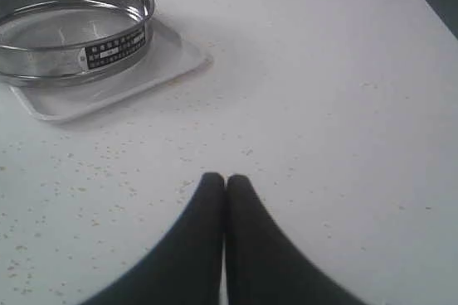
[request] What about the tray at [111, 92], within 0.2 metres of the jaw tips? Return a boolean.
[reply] False
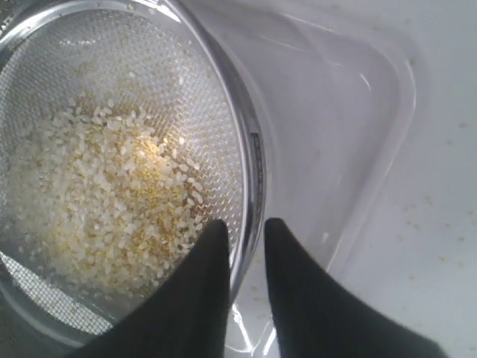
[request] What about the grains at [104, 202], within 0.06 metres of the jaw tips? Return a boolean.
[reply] False
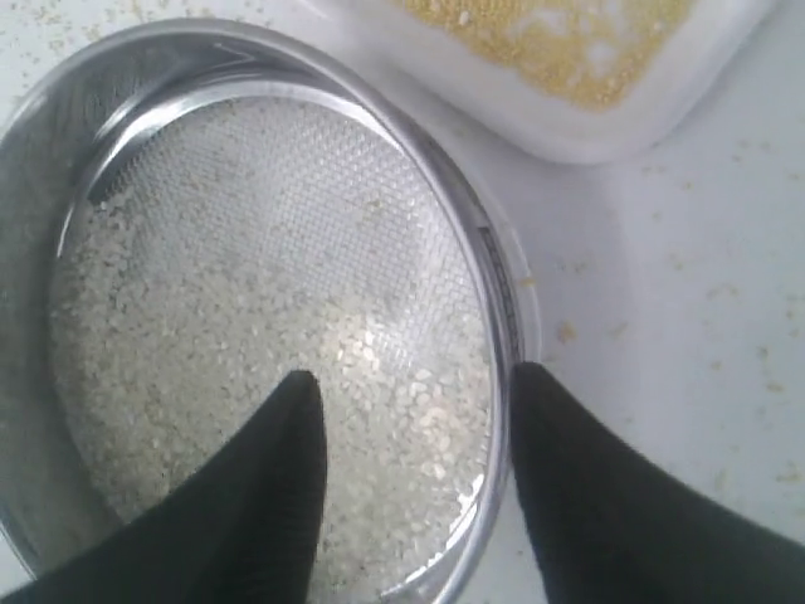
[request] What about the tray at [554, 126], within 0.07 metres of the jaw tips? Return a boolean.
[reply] False
